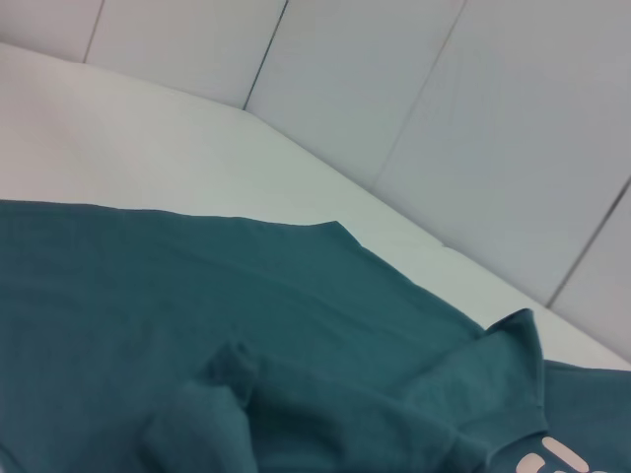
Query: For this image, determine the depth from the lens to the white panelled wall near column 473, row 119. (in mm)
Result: About 1029 millimetres
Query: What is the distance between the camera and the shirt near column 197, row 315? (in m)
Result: About 0.435 metres
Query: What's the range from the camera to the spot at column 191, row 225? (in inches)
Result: About 23.2 inches
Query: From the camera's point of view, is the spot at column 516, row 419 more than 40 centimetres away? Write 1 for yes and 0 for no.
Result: 1
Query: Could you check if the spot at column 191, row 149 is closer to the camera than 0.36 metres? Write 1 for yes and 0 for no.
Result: 0
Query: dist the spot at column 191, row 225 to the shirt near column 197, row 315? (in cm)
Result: About 17.3 centimetres
